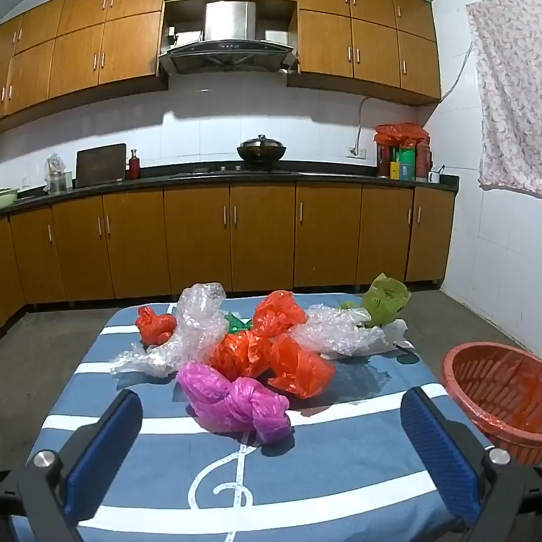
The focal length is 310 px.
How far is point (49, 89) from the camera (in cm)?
127.4
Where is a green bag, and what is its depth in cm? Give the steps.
Pixel: (386, 297)
Endpoints: (366, 291), (397, 315)
Apparent size = √((397 − 366)² + (315 − 291)²) = 39 px
True size ≈ 6.1 cm
Depth = focal length × true size ÷ apparent size = 310 × 6.1 ÷ 39 = 48.5 cm
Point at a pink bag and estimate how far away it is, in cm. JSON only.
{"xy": [237, 406], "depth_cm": 30.7}
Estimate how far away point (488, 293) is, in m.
1.623
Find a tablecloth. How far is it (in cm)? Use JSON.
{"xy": [154, 488], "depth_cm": 24.8}
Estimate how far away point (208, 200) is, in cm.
164.4
